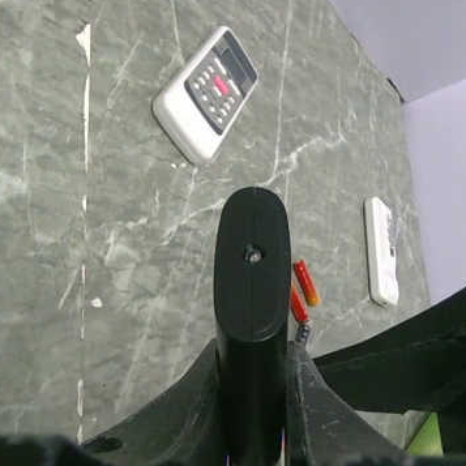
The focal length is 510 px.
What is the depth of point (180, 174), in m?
0.355
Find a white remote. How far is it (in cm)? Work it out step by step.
Position in the image: (196, 108)
Edges: (180, 69), (235, 117)
Apparent size = √((235 − 180)² + (117 − 69)²) = 73 px
True size ≈ 5.5 cm
Depth = focal length × true size ÷ apparent size = 510 × 5.5 ÷ 73 = 38.4 cm
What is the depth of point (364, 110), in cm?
70.2
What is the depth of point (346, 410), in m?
0.094
